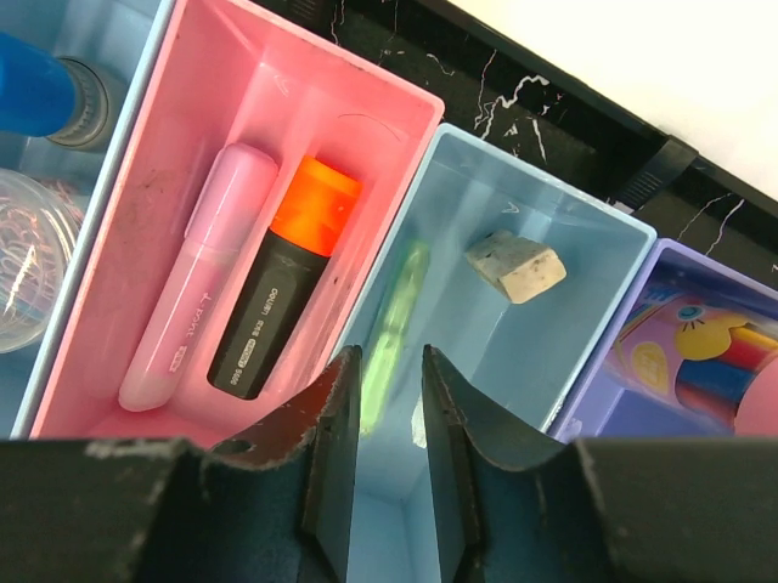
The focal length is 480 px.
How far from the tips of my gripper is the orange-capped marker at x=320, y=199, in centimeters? I'd put it at 7.1 cm.
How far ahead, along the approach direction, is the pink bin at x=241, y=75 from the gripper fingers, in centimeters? Estimated 9.4 cm.
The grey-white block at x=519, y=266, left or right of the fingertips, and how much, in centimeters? 4.3 cm to the right.
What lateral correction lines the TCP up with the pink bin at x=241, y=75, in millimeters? Best guess: 54 mm to the left.
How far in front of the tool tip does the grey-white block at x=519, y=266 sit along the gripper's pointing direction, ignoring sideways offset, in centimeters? Approx. 2.6 cm.
